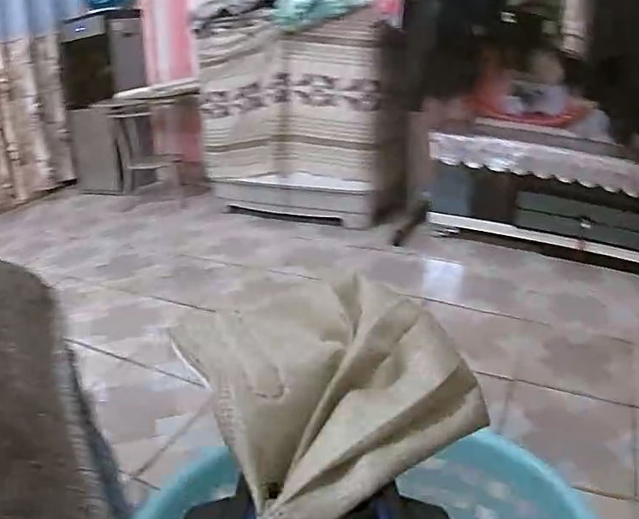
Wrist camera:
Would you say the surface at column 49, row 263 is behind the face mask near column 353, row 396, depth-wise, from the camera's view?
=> Yes
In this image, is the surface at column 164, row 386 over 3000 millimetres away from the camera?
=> No
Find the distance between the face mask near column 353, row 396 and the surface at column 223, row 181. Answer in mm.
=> Around 2157 millimetres.
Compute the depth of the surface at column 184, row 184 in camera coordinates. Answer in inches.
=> Estimated at 104.5 inches.
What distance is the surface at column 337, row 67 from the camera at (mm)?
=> Estimated at 1806 millimetres.
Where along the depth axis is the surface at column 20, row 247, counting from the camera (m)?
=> Depth: 2.074 metres.
